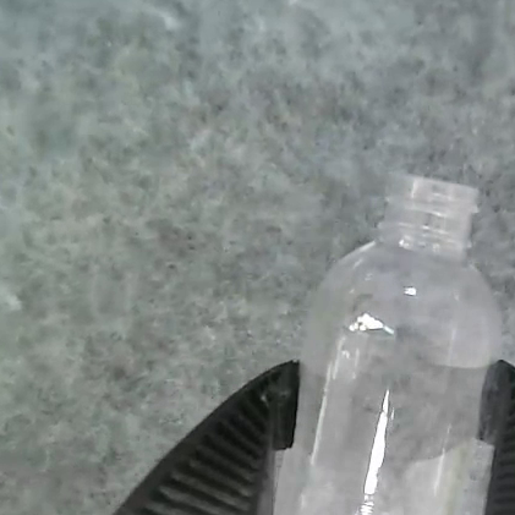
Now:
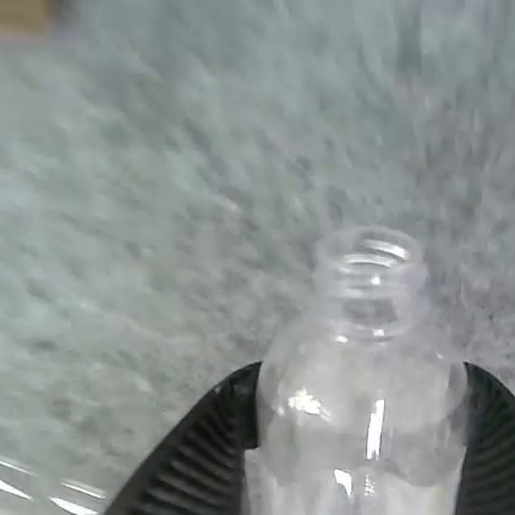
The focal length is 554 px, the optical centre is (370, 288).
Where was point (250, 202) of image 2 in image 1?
[197, 26]
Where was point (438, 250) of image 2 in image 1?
[439, 115]
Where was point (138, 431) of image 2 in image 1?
[11, 377]
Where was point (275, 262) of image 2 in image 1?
[230, 118]
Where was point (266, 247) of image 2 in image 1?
[217, 96]
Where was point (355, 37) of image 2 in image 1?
out of view
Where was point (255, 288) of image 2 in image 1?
[199, 155]
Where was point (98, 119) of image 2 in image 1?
out of view
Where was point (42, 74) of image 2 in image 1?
out of view
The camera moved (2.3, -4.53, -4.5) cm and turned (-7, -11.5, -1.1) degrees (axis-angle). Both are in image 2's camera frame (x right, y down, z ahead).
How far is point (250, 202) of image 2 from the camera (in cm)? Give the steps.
In image 1: (197, 26)
Lens distortion: small
Without the rotation = (197, 26) rotated by (7, 11.5, 1.1) degrees = (312, -52)
Shift in y = -52 - 202 = -254 px
Pixels from centre = -52 - 288 = -340 px
Depth = (focal length · move down - pixels from centre · move ahead) / shift = (554 · (-4.53) - (-340) · (-4.5)) / (-254) = (-2509.62 - 1530) / (-254) = -4039.62 / (-254) = 15.9 cm
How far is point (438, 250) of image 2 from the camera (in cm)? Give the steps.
In image 1: (439, 115)
Lens distortion: small
Without the rotation = (439, 115) rotated by (7, 11.5, 1.1) degrees = (567, 29)
Shift in y = 29 - 250 = -221 px
Pixels from centre = 29 - 288 = -259 px
Depth = (focal length · move down - pixels from centre · move ahead) / shift = (554 · (-4.53) - (-259) · (-4.5)) / (-221) = (-2509.62 - 1165.5) / (-221) = -3675.12 / (-221) = 16.6 cm
